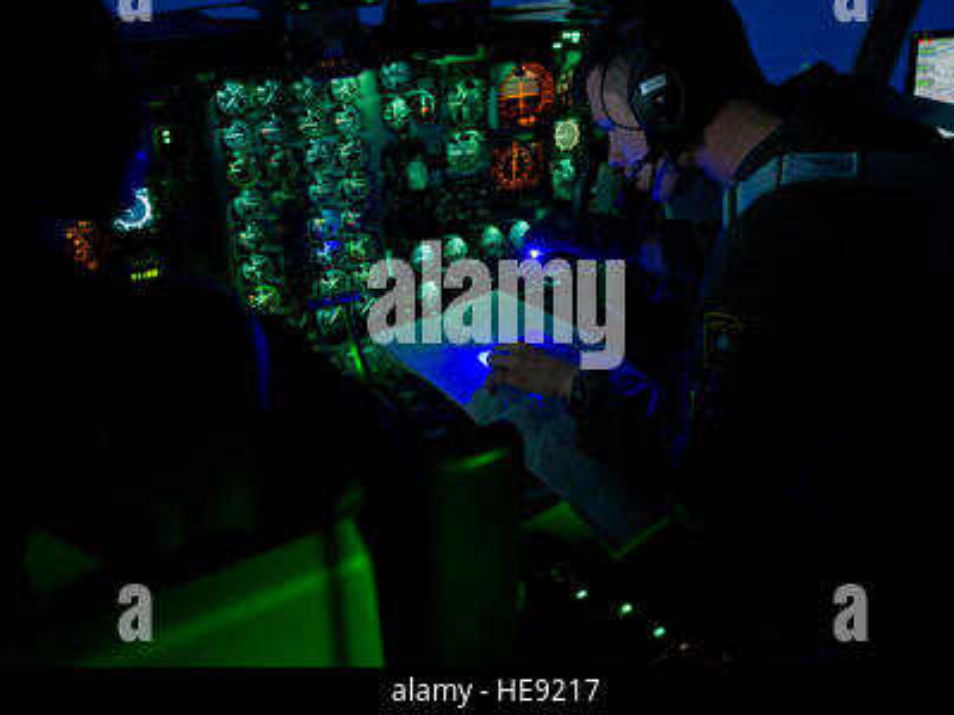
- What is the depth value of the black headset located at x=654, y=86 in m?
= 1.29
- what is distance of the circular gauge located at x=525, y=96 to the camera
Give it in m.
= 2.06
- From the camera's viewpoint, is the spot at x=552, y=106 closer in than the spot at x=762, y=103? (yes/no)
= No.
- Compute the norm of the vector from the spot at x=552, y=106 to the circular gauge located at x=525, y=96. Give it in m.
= 0.07
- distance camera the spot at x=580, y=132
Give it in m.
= 2.17
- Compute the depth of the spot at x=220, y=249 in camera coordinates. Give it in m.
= 1.84
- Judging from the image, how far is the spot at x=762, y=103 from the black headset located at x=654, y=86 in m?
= 0.14
